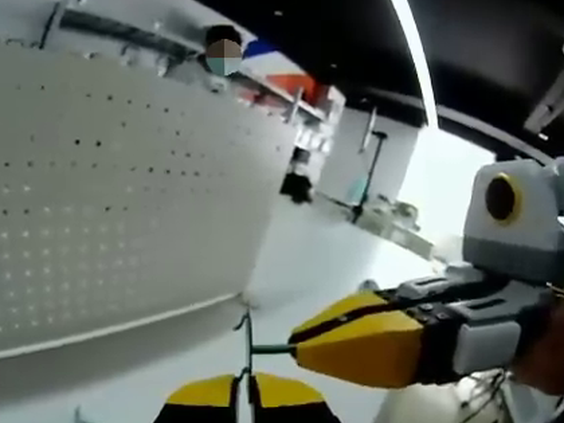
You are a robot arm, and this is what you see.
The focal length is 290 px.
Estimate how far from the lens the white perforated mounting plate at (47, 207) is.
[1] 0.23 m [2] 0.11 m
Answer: 1
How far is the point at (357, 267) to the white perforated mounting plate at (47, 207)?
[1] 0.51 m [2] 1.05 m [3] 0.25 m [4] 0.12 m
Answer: 2
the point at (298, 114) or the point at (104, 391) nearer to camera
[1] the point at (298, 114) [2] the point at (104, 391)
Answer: 2
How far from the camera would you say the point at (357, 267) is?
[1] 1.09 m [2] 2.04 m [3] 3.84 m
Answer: 1
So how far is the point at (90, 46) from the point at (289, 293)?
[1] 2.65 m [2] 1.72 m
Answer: 1
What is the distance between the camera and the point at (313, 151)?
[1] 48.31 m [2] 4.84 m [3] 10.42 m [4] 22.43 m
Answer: 2
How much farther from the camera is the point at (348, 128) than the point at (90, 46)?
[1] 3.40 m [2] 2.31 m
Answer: 1
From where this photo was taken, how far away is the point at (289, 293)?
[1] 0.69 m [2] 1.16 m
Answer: 1
